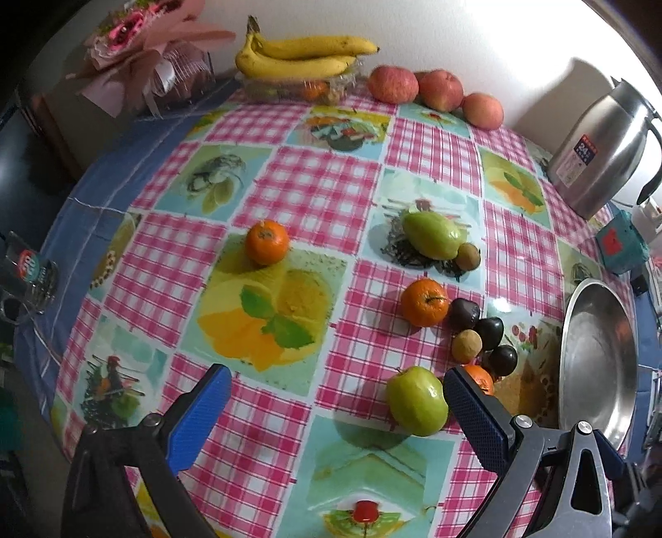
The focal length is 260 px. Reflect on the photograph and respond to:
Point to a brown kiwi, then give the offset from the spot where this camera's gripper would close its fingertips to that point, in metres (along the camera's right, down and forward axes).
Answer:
(466,345), offset (0.098, 0.005, 0.039)

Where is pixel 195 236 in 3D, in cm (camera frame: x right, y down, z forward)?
(-13.8, -5.5, 22.0)

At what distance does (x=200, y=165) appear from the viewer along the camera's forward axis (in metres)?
0.257

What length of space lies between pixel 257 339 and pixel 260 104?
355mm

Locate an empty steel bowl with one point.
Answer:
(596, 364)

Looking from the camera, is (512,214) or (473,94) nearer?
(512,214)

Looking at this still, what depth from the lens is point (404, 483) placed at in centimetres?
14.7

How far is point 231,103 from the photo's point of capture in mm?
317

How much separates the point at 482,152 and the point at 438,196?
0.143m

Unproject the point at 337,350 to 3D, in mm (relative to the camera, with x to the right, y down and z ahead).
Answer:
(2, 44, 187)

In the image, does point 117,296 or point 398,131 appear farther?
point 398,131

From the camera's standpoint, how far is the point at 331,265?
0.696 feet

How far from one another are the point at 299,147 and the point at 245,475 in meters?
0.329

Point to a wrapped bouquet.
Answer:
[137, 54]

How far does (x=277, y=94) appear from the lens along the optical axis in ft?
0.973

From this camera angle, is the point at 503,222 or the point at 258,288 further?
the point at 503,222

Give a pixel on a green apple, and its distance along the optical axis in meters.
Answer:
[418, 399], 0.142 meters

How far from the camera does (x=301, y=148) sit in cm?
26.2

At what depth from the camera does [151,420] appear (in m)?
0.061

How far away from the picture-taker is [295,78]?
0.262m

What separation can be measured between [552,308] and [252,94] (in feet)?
1.654
